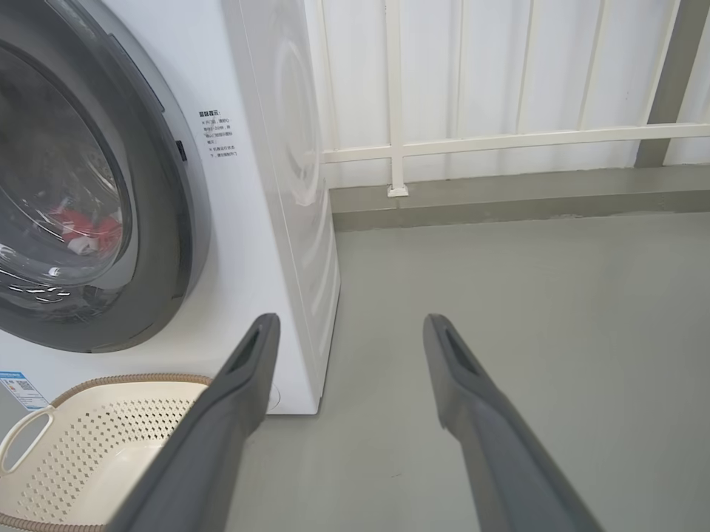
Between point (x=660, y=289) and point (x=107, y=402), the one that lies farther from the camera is point (x=660, y=289).
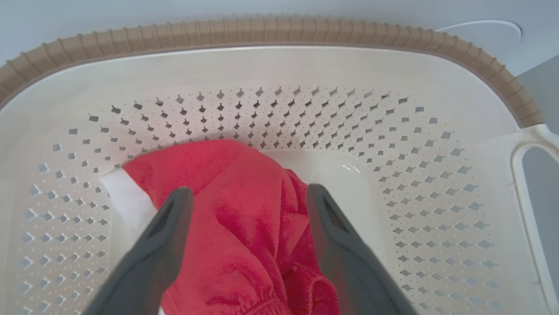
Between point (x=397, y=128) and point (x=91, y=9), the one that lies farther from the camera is point (x=397, y=128).
